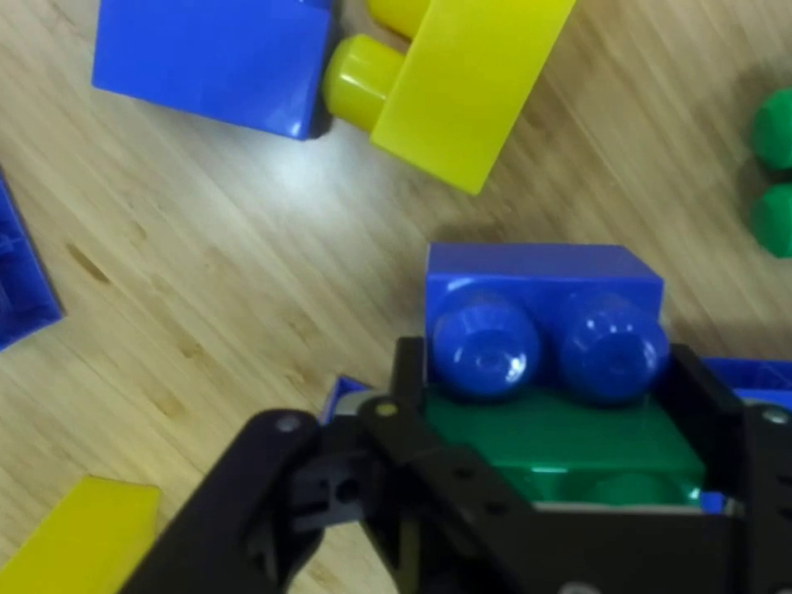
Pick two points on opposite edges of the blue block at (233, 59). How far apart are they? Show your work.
Physical size ~ 6.4 cm
Edge pixels: (95, 43), (322, 70)
Size in pixels = sqrt((322 - 95)**2 + (70 - 43)**2) = 229 px
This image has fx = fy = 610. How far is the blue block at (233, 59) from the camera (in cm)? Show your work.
Distance = focal length * physical size / size in pixels = 610 * 6.4 / 229 = 17.0 cm
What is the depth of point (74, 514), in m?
0.226
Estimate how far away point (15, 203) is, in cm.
21.4
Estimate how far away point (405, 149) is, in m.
0.182
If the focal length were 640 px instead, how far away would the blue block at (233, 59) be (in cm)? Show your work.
Distance = focal length * physical size / size in pixels = 640 * 6.4 / 229 = 17.9 cm
